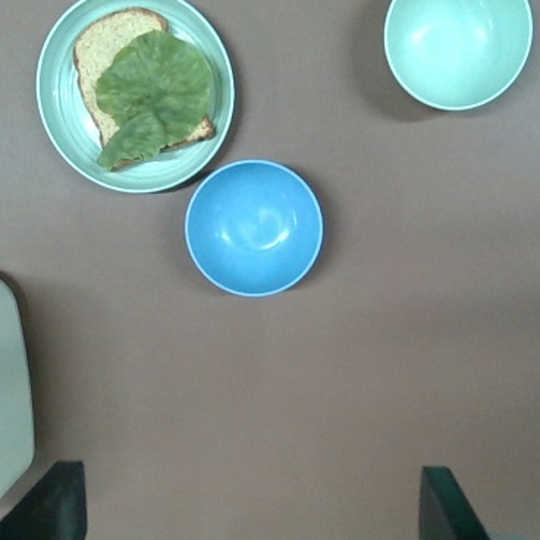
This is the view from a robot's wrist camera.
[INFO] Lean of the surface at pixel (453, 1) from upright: 67 degrees
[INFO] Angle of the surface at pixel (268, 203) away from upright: 75 degrees
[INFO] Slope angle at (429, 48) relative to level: 3 degrees
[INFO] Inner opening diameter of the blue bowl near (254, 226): 0.125 m
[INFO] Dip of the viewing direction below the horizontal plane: 79 degrees
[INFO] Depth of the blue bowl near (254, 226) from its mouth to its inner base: 0.041 m
